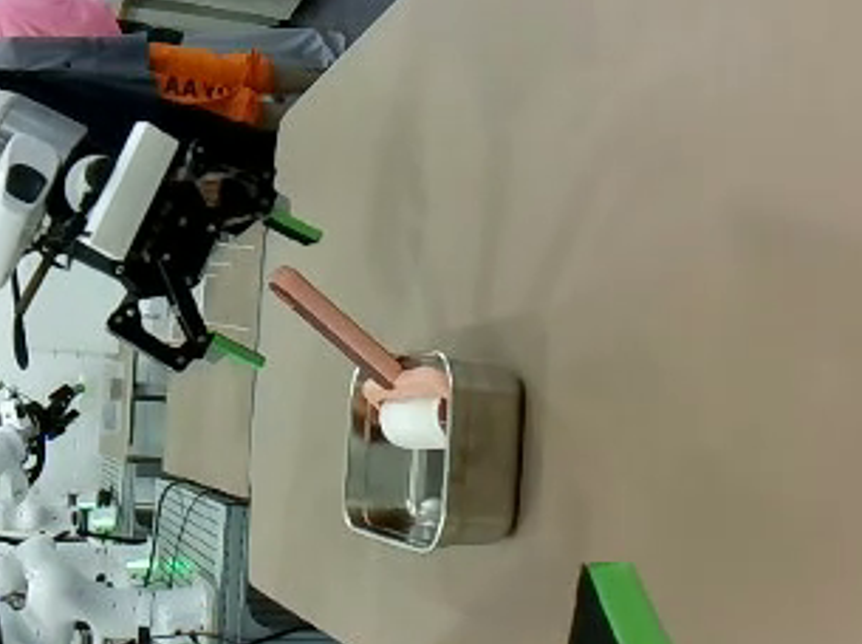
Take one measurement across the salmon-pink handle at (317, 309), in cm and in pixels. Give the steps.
Real size ~ 10.5 cm
Endpoints: (275, 272), (393, 377)
Size in pixels = sqrt((393 - 275)**2 + (377 - 272)**2) = 158 px
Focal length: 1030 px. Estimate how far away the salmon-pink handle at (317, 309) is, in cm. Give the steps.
Distance from the camera = focal length * real size / size in pixels = 1030 * 10.5 / 158 = 68.4 cm
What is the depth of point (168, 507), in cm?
280.3
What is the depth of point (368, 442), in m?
0.773
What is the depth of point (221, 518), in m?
2.166
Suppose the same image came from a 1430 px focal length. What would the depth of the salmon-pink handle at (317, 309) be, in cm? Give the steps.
Distance from the camera = focal length * real size / size in pixels = 1430 * 10.5 / 158 = 95.0 cm
